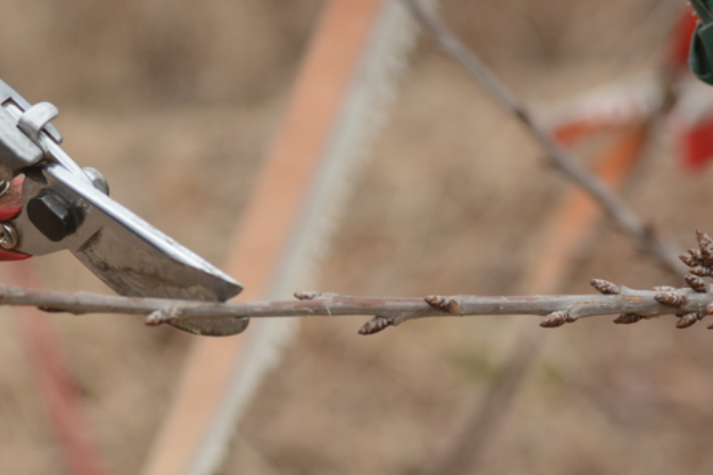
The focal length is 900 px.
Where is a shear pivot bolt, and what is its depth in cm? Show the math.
Pixel: (52, 215)
Endpoints: (35, 198), (71, 234)
Apparent size = √((71 - 35)² + (234 - 198)²) = 51 px
True size ≈ 1.3 cm
Depth = focal length · true size / apparent size = 900 · 1.3 / 51 = 22.9 cm
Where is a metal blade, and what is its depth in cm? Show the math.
Pixel: (125, 248)
Endpoints: (24, 187), (244, 320)
Apparent size = √((244 - 24)² + (320 - 187)²) = 257 px
True size ≈ 6.3 cm
Depth = focal length · true size / apparent size = 900 · 6.3 / 257 = 22.1 cm
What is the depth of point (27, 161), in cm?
21.8
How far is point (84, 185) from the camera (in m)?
0.223
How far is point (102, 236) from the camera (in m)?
0.222
